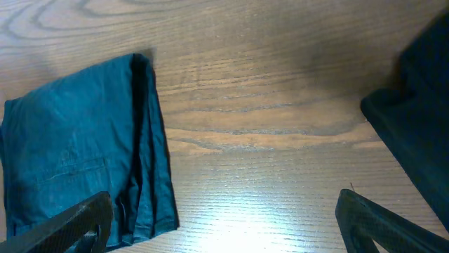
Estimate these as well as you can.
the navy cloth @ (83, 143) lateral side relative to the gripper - left
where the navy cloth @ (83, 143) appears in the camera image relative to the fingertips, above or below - above
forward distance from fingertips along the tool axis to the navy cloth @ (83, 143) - 8.5in
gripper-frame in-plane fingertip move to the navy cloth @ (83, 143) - left: 8.1in, down: 3.5in
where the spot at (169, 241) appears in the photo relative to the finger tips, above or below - below
